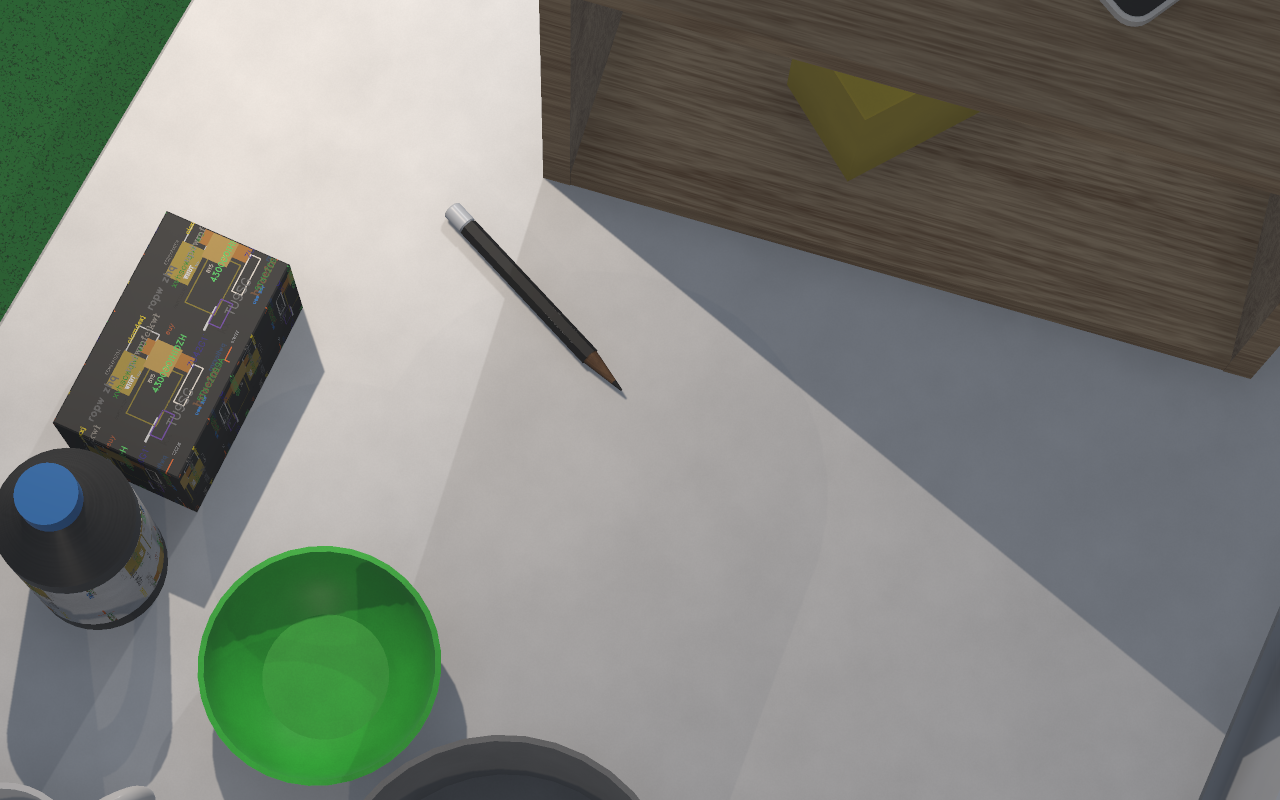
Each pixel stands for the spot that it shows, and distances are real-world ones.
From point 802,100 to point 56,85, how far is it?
0.874 metres

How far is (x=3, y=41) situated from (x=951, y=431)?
3.361 ft

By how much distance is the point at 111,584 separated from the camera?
1.245m

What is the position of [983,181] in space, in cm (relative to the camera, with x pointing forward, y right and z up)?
(138.7, 18.7, 11.9)

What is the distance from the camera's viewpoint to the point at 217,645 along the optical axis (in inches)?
50.81

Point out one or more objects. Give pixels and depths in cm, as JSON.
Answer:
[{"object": "box", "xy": [181, 360], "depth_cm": 128.8}, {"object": "pencil", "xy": [528, 291], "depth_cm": 136.7}]

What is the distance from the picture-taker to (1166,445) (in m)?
1.363

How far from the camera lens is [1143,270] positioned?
4.510 feet

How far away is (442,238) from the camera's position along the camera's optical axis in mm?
1385

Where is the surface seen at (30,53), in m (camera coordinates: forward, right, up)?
(2.060, -0.493, 0.280)

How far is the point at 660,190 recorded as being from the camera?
4.528ft

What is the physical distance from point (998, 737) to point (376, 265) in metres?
0.415

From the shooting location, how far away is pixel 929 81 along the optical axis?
45.17 inches

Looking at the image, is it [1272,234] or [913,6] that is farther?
[1272,234]

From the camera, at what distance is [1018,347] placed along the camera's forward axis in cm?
137.6

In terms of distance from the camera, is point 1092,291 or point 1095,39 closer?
point 1095,39

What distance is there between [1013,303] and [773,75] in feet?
0.597
